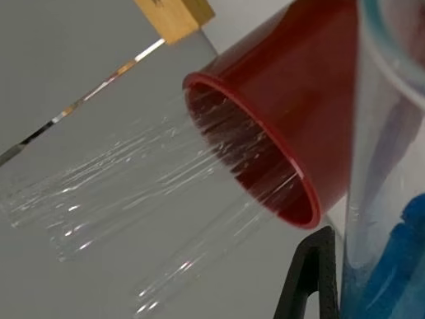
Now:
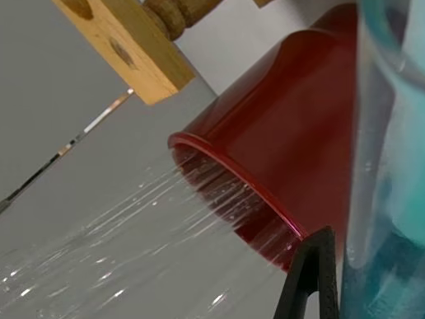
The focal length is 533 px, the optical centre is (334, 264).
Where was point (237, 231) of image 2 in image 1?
[238, 177]
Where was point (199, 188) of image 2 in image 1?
[208, 128]
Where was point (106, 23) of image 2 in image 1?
out of view
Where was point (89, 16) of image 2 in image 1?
out of view
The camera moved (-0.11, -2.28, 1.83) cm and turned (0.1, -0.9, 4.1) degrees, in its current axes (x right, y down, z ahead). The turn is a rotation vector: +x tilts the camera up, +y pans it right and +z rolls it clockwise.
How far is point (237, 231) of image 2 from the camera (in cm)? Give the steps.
Same point in image 1: (238, 177)
Lens distortion: small
Corrected for the turn = (238, 177) rotated by (-0.1, 0.9, -4.1) degrees = (241, 185)
Parallax in y = 185 - 231 = -46 px
Pixels from centre = 185 - 264 = -79 px
Depth = (focal length * move down - pixels from centre * move ahead) / parallax = (533 * (-2.28) - (-79) * 1.83) / (-46) = (-1215.24 - (-144.57)) / (-46) = -1070.67 / (-46) = 23.3 cm
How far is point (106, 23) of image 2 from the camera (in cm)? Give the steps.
Same point in image 1: out of view, so can't triangulate
Estimated depth ≈ 15.4 cm
